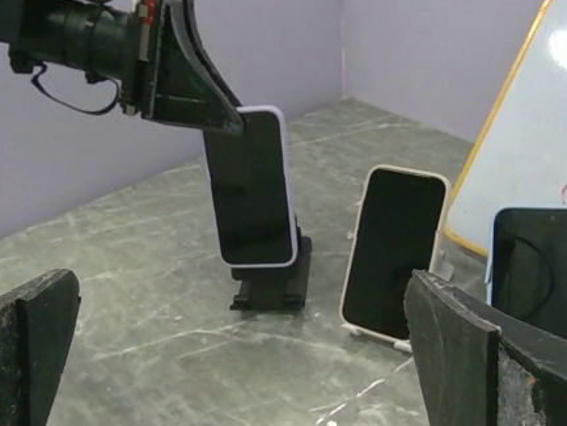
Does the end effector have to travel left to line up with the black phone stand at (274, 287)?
No.
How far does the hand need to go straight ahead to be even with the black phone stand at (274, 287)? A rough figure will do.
Close to 23 centimetres.
